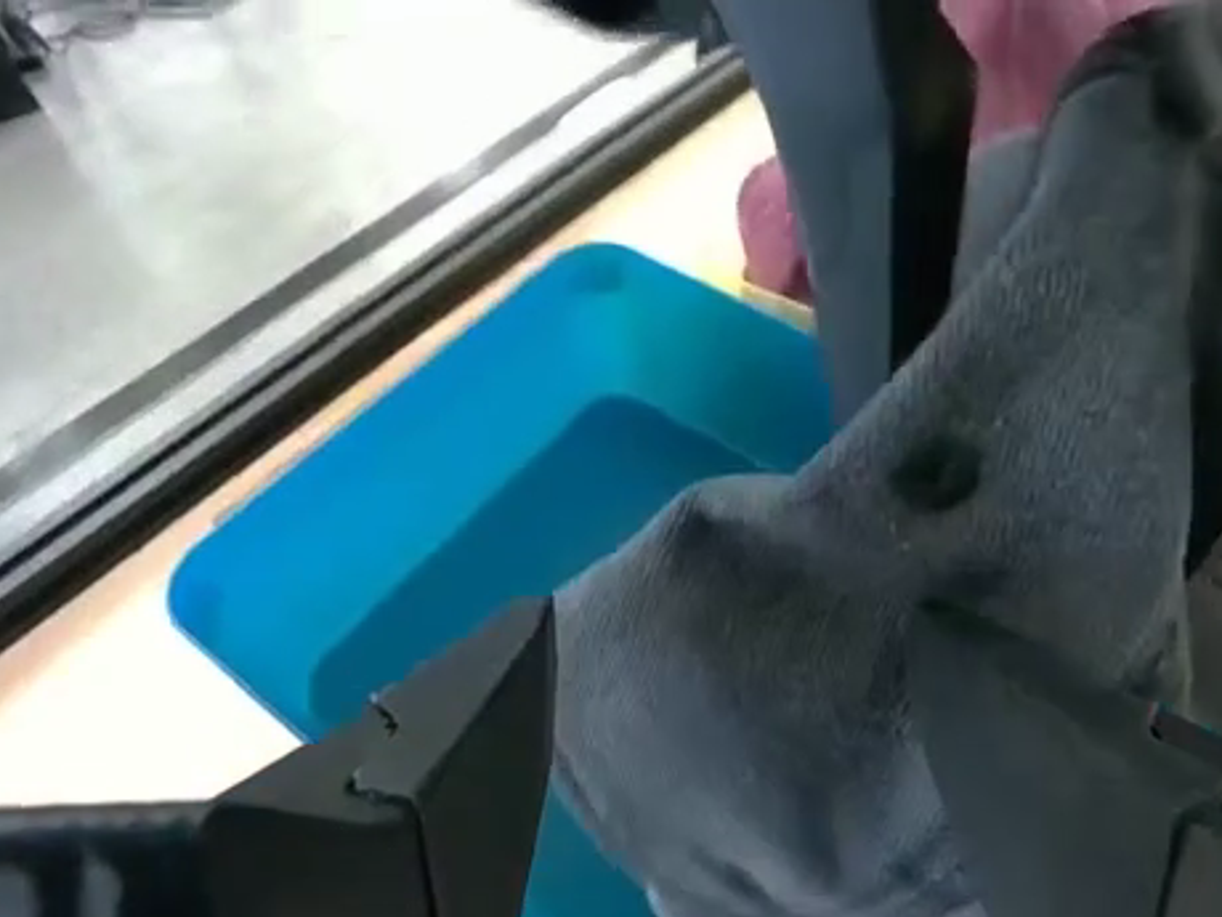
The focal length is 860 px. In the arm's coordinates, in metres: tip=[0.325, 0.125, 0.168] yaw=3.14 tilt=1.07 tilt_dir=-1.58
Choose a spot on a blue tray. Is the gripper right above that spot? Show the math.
Blue tray: pixel (423, 535)
Where the gripper would land: (745, 637)
Error right in the picture ≈ -0.097 m
Error up in the picture ≈ 0.135 m
Picture right, in the arm's axes = (cos(yaw), sin(yaw)) = (cos(3.14), sin(3.14)) = (-1.000, 0.002)
Picture up, in the arm's axes = (-sin(yaw), cos(yaw)) = (-0.002, -1.000)
Move = error right × picture right + error up × picture up = -0.097 × (-1.000, 0.002) + 0.135 × (-0.002, -1.000) = (0.097, -0.135) m
New position = tip + move = (0.325, 0.125) + (0.097, -0.135) = (0.422, -0.010) m
Distance to move = √(0.097² + (-0.135)²) = 0.166 m
Lined up (within 0.02 m)? 0.166 ≥ 0.02, so no
